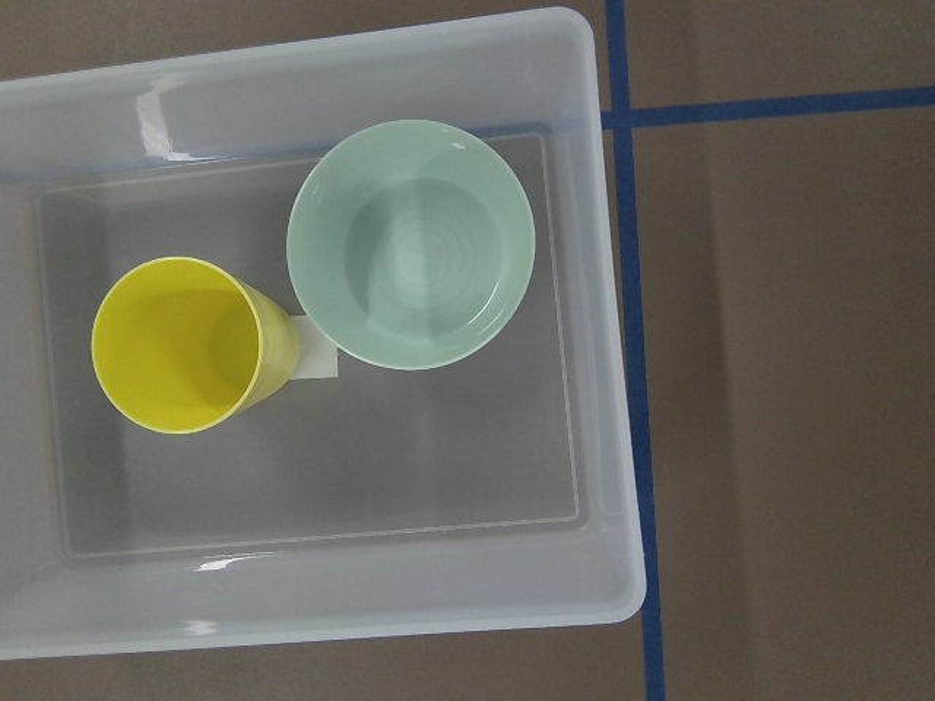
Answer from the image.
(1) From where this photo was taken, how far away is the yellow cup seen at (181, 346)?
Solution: 35.1 centimeters
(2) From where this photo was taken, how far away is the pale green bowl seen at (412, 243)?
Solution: 36.6 centimeters
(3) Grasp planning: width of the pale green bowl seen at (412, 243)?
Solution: 12.0 centimeters
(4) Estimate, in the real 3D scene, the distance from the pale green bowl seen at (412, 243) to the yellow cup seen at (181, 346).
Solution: 13.1 centimeters
